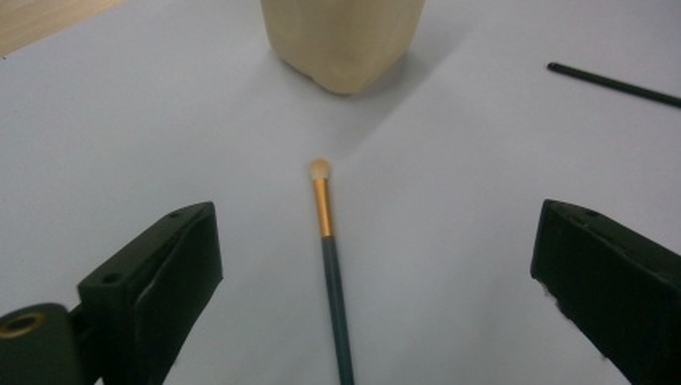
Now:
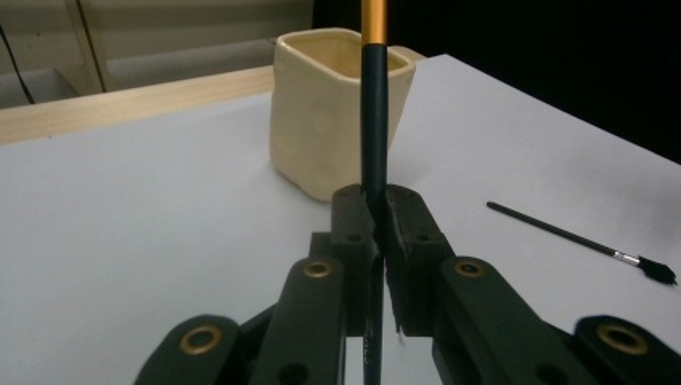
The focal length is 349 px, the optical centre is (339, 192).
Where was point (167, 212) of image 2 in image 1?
[166, 136]
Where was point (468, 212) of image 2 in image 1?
[523, 82]
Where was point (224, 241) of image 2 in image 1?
[236, 163]
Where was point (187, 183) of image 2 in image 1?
[179, 95]
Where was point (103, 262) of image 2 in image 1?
[113, 207]
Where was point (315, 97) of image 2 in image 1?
out of view
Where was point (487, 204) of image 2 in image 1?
[548, 66]
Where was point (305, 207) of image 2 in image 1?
[323, 105]
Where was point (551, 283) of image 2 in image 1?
[624, 162]
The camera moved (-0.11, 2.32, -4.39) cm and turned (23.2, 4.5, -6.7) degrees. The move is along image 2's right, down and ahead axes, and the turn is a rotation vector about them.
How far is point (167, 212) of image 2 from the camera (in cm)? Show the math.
Same point in image 1: (166, 136)
Lens distortion: small
Without the rotation = (166, 136) rotated by (-23.2, -4.5, 6.7) degrees = (129, 257)
Disparity in y = 257 - 212 = 45 px
Pixels from centre = 257 - 192 = 65 px
Depth = (focal length * move down - pixels from centre * move ahead) / disparity = (349 * 2.32 - 65 * (-4.39)) / 45 = (809.68 - (-285.35)) / 45 = 1095.03 / 45 = 24.3 cm
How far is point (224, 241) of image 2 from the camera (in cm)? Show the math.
Same point in image 1: (236, 163)
Lens distortion: small
Without the rotation = (236, 163) rotated by (-23.2, -4.5, 6.7) degrees = (196, 294)
Disparity in y = 294 - 241 = 53 px
Pixels from centre = 294 - 192 = 102 px
Depth = (focal length * move down - pixels from centre * move ahead) / disparity = (349 * 2.32 - 102 * (-4.39)) / 53 = (809.68 - (-447.78)) / 53 = 1257.46 / 53 = 23.7 cm
